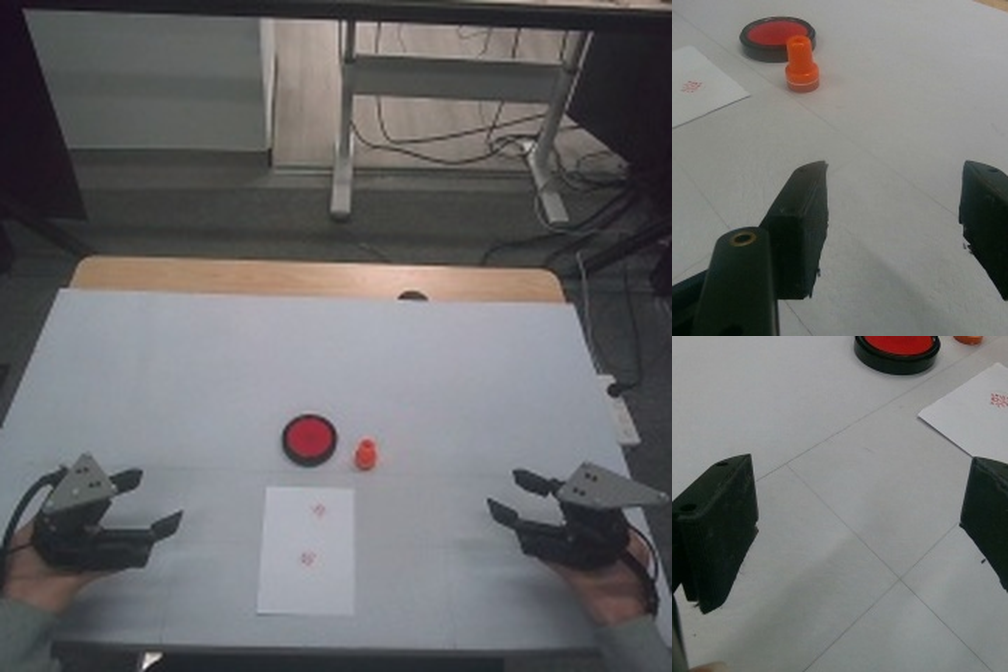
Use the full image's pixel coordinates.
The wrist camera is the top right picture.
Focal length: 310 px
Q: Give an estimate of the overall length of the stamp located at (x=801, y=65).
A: 4.1 cm
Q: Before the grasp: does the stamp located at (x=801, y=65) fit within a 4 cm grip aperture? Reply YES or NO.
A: YES
